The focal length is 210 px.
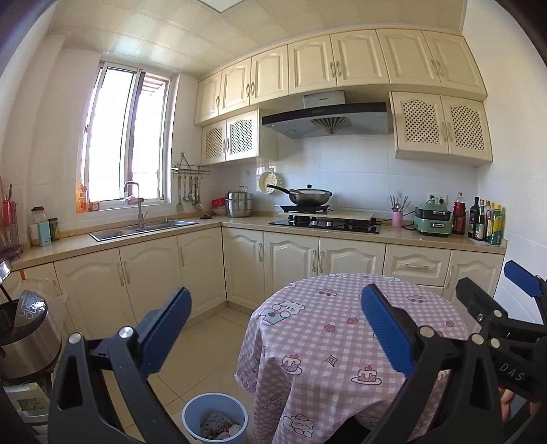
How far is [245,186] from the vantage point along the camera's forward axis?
2016 millimetres

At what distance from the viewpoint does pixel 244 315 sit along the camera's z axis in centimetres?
169.4

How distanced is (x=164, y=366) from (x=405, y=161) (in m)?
2.29

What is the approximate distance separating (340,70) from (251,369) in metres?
1.76

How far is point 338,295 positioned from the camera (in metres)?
0.61

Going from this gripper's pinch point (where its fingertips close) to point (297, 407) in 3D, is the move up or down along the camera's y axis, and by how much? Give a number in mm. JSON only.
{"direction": "down", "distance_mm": 301}

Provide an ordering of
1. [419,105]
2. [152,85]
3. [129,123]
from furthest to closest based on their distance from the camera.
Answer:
[152,85] → [129,123] → [419,105]

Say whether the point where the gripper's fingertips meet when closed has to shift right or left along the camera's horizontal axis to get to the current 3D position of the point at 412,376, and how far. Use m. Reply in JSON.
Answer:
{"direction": "right", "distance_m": 0.048}

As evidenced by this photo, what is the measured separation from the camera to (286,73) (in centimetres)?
135.2

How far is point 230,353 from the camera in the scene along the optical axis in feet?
3.98

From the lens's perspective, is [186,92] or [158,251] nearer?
[158,251]

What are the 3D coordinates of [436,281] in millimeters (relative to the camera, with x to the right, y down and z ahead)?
(924, 309, 925)

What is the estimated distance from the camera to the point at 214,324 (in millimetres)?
1534

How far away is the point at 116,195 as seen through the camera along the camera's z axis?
146.8cm

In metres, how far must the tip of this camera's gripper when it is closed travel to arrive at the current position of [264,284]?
1.48

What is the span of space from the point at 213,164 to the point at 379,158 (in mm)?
1604

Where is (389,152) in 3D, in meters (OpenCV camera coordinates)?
(0.930, -0.624, 1.463)

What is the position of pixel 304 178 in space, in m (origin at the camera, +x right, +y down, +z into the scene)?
(0.262, -0.458, 1.885)

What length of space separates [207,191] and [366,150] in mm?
1666

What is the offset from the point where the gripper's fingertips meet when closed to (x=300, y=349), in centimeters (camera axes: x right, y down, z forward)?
(5.1, 21.5, 24.9)

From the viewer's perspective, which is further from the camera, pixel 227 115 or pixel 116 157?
pixel 227 115

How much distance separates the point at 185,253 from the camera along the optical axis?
139.2cm

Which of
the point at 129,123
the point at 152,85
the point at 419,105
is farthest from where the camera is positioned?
the point at 152,85

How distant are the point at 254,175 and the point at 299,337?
1.93m

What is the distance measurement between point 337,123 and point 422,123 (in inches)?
24.98

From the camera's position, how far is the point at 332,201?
1773 millimetres

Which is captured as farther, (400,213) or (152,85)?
(152,85)
